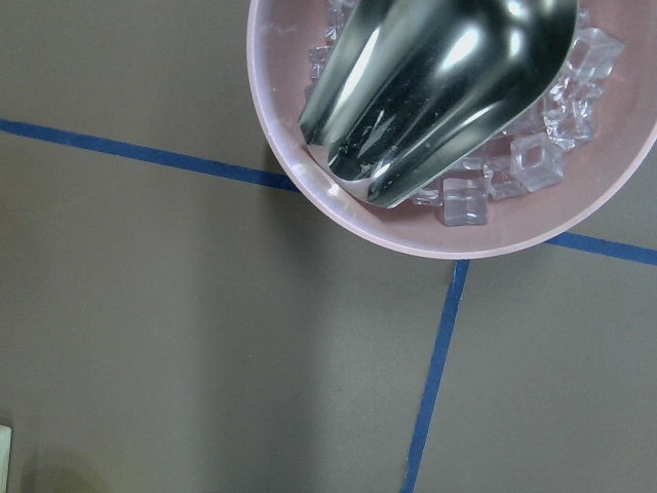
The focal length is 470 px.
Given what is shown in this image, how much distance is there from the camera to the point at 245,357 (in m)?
0.35

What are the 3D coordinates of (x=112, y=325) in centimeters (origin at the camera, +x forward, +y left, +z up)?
(35.6, 16.3, -6.0)

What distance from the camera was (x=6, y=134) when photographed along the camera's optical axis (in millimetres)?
345

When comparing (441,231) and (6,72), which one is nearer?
(441,231)

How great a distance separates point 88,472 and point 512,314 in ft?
1.13

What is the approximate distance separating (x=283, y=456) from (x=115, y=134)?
0.27 meters

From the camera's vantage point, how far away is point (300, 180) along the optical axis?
237 millimetres

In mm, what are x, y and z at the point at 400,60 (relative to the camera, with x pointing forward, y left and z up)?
(241, -36, 94)

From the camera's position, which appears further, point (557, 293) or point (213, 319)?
point (213, 319)

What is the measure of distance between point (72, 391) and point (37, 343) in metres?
0.05

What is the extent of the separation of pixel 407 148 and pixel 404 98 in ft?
0.09

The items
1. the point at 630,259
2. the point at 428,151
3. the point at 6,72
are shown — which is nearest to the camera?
the point at 428,151

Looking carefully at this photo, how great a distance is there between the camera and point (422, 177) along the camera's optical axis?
0.26 meters

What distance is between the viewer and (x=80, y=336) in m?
0.36

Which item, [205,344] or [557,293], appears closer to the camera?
[557,293]

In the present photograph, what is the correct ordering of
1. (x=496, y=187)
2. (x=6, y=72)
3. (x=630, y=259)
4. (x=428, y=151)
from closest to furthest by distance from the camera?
(x=428, y=151)
(x=496, y=187)
(x=630, y=259)
(x=6, y=72)

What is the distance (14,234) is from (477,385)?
14.09 inches

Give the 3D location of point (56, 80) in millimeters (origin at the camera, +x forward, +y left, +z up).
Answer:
(337, 194, 117)

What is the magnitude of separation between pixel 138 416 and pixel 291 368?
126 millimetres

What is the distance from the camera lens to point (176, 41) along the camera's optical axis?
1.071ft

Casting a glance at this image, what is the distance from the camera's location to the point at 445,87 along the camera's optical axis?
24.2cm

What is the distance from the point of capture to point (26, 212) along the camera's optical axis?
1.152 ft

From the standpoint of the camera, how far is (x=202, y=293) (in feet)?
1.14
